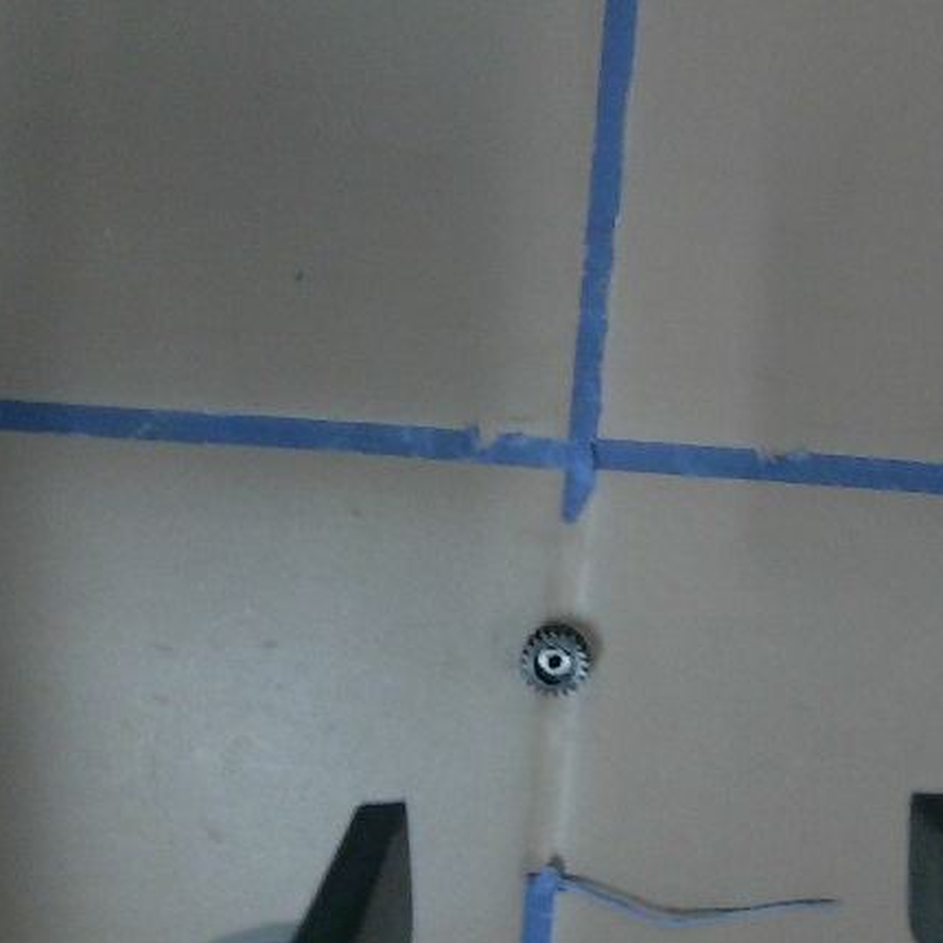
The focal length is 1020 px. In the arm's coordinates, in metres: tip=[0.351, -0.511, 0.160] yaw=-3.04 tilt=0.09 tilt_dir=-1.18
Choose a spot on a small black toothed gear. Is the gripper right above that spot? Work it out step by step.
Small black toothed gear: pixel (559, 659)
Spot straight below the gripper: (632, 638)
Gap right in the image ≈ -0.024 m
Gap up in the image ≈ -0.007 m
Image right, in the arm's axes = (cos(yaw), sin(yaw)) = (cos(-3.04), sin(-3.04)) = (-0.995, -0.101)
Image up, in the arm's axes = (-sin(yaw), cos(yaw)) = (0.101, -0.995)
Move = gap right × image right + gap up × image up = -0.024 × (-0.995, -0.101) + (-0.007) × (0.101, -0.995) = (0.023, 0.009) m
Target = tip + move = (0.351, -0.511) + (0.023, 0.009) = (0.374, -0.502) m
Length of the move = √(0.023² + 0.009²) = 0.025 m
Lined up (within 0.02 m)? 0.025 ≥ 0.02, so no
